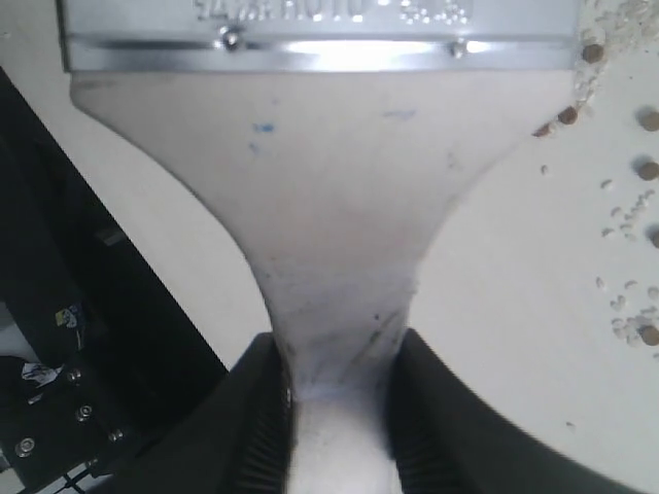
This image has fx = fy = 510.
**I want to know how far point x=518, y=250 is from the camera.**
23.7 centimetres

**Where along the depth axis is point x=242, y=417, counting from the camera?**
8.1 centimetres

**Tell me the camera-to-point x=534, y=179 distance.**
22.8 centimetres

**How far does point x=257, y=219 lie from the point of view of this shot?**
8.7 centimetres

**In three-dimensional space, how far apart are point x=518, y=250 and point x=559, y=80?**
16.3 centimetres

